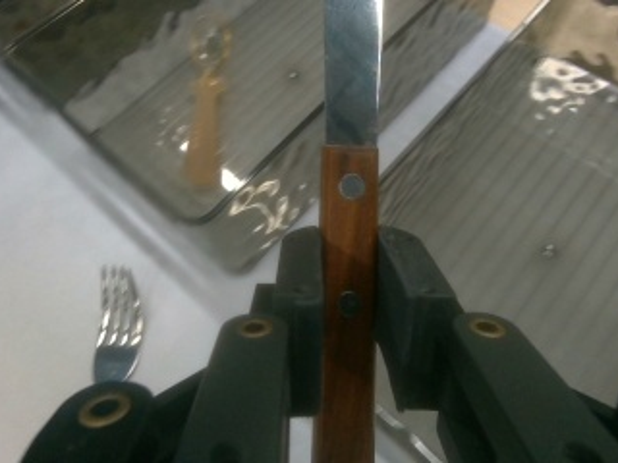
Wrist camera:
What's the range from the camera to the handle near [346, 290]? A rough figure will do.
The handle near [346, 290] sits about 8 centimeters away.

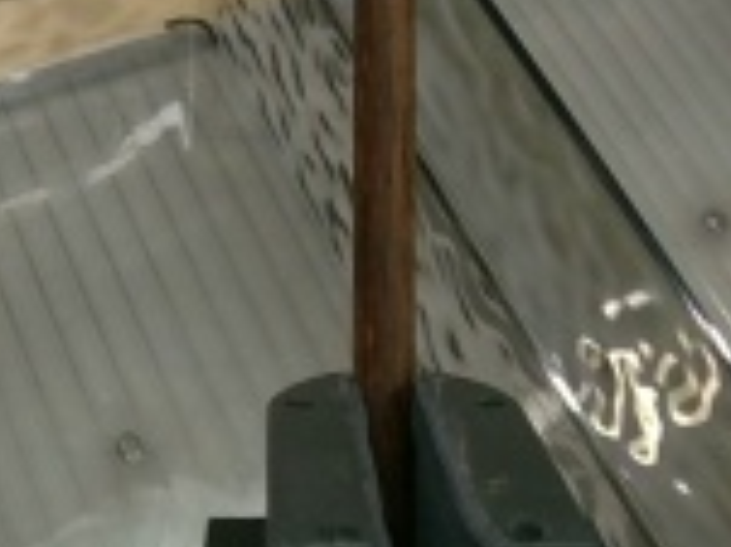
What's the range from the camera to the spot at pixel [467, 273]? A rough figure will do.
The spot at pixel [467, 273] sits about 23 centimeters away.

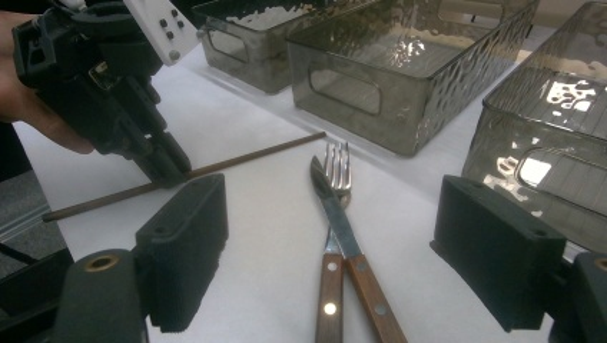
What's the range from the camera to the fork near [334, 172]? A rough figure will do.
The fork near [334, 172] sits about 27 centimeters away.

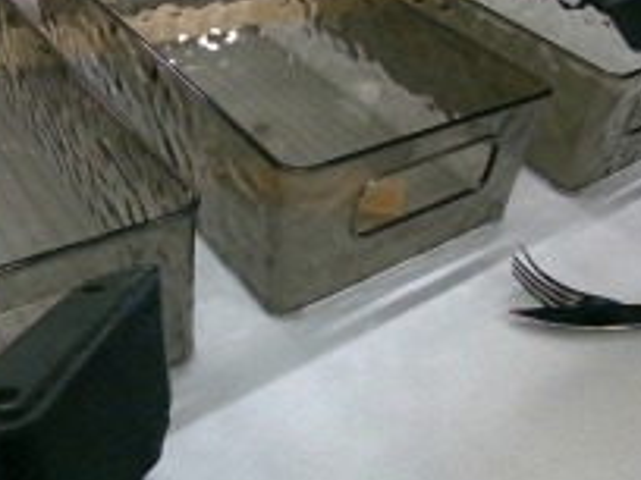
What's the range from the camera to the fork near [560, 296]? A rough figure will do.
The fork near [560, 296] sits about 32 centimeters away.

